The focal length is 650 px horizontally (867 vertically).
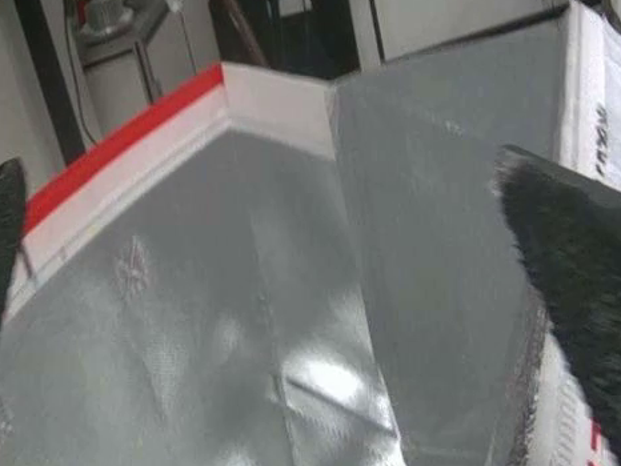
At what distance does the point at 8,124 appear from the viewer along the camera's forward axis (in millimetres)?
1142

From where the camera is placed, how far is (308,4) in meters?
2.525

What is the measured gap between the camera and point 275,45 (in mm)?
2587

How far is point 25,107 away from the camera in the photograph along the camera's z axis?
1.204 meters

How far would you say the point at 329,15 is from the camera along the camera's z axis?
8.347ft

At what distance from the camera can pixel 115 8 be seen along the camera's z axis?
1688mm

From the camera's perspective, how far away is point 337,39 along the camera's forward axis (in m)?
2.586

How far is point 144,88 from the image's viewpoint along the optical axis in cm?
167.3

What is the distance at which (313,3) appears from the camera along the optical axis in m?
2.521
